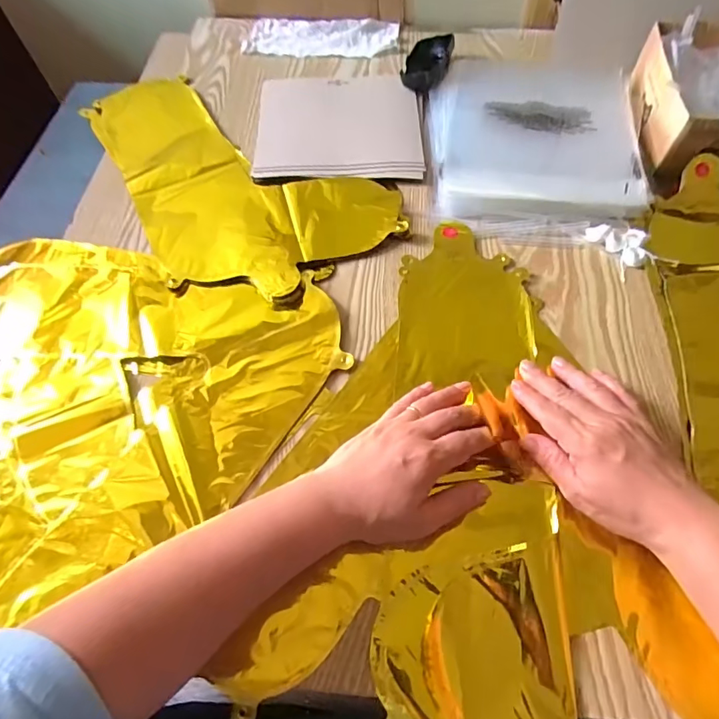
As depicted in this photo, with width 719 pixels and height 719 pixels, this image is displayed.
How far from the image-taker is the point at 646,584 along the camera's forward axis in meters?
0.332

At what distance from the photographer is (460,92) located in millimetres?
585

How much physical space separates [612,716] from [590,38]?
72.1cm

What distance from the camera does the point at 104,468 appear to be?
37.7cm

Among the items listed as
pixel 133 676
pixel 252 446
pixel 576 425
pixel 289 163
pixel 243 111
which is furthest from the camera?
pixel 243 111

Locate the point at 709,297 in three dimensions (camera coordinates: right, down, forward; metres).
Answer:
(0.324, -0.057, 0.439)

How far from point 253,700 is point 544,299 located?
0.398m

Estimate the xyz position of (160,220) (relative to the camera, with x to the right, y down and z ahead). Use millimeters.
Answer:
(-218, -152, 520)

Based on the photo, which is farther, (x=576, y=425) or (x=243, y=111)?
(x=243, y=111)

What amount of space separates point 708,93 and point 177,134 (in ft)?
2.029

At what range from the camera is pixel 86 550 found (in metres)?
0.347

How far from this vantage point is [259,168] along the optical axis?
1.813 ft

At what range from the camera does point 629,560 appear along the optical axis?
1.113 feet

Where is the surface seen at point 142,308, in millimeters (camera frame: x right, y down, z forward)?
(-209, -49, 457)

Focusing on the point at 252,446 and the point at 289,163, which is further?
the point at 289,163

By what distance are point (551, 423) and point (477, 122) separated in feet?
1.259

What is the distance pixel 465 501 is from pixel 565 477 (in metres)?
0.077

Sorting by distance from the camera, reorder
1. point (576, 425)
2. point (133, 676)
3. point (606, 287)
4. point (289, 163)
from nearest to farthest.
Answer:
point (133, 676)
point (576, 425)
point (606, 287)
point (289, 163)

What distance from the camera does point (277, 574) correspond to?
0.984 feet

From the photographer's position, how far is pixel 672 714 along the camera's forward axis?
0.290 meters

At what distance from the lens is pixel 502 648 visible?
30.8cm

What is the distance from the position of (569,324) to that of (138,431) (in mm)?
389

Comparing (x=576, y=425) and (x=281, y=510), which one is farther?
(x=576, y=425)
